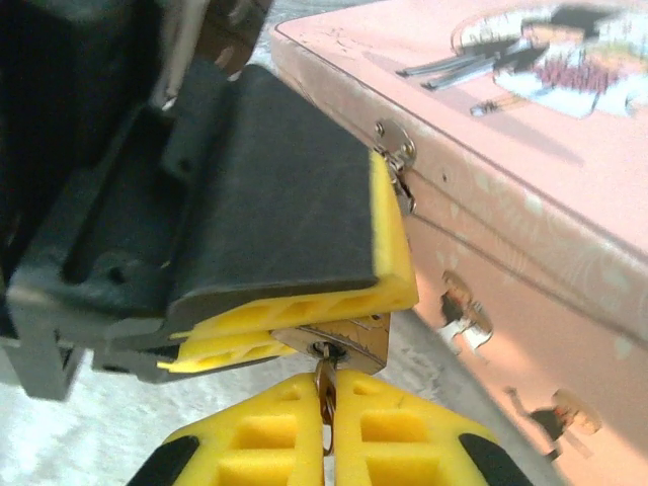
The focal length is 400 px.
Operator: Estimate how far from the lens the point at 432,291 is.
Robot: Close to 14.7 centimetres.
Operator: At what distance from the camera does the point at 555,247 appear?
Robot: Somewhere near 9.5 centimetres.
Operator: Measure how far the point at 432,291 and the point at 136,95 are from each other.
Robot: Somewhere around 11.5 centimetres.
Operator: Please report the distance between the lens and the point at 62,106.
Robot: Roughly 5.0 centimetres from the viewpoint.
Operator: Estimate the camera's range to the point at 286,138.
Robot: It's roughly 8.1 centimetres from the lens.
Operator: Between the point at 405,316 and the point at 463,152, which is at greater depth?
Robot: The point at 405,316 is the farther one.
Operator: please estimate depth for the point at 136,95
Robot: Around 7.3 centimetres.
